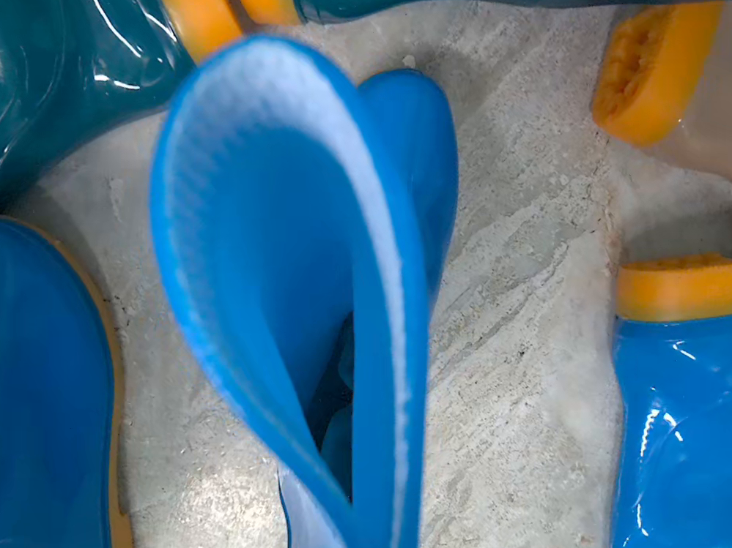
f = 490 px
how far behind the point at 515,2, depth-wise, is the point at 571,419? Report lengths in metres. Looks like 0.067 metres.
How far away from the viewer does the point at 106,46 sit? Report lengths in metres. It's 0.261 metres away.
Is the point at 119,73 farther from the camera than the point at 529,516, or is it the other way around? The point at 529,516 is more distant.
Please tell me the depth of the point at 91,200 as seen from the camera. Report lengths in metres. 0.308 metres, roughly.
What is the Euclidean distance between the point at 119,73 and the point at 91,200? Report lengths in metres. Looks like 0.078 metres.
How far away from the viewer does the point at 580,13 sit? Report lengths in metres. Its depth is about 0.339 metres.
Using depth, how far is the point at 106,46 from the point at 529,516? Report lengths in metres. About 0.376 metres, straight-line.
